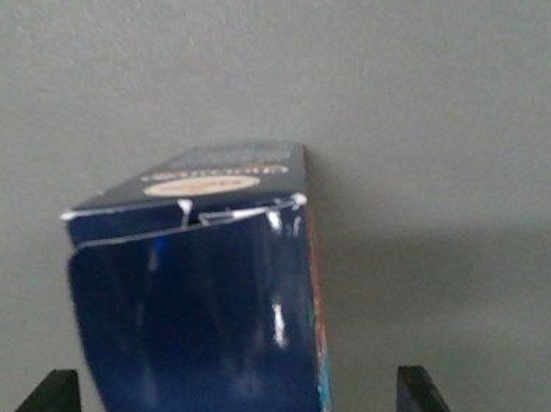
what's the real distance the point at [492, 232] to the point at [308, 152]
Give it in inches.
3.4 in.
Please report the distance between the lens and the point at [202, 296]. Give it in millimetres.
106 mm.
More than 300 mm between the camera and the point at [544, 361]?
No.
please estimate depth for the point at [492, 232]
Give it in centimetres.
23.1 cm.
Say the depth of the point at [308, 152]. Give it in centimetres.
22.4 cm.
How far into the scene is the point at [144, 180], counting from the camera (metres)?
0.140 m.
